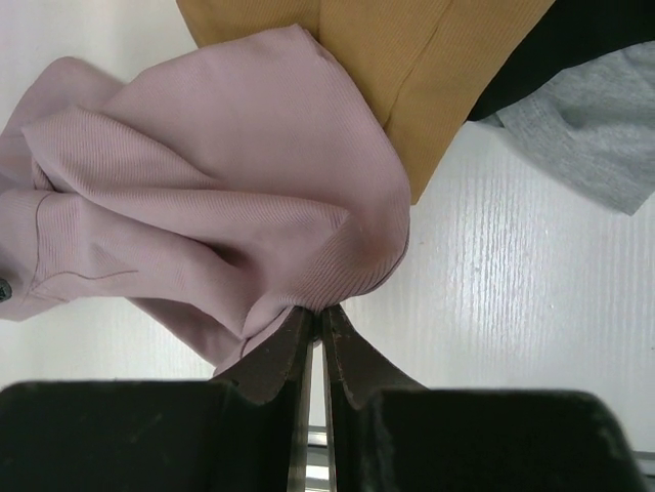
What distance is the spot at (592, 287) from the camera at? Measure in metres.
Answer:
about 0.242 m
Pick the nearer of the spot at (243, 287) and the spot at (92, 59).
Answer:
the spot at (243, 287)
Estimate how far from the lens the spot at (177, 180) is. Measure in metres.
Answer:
about 0.237 m
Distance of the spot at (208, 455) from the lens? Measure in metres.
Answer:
about 0.031 m
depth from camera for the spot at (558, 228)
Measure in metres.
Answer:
about 0.242 m
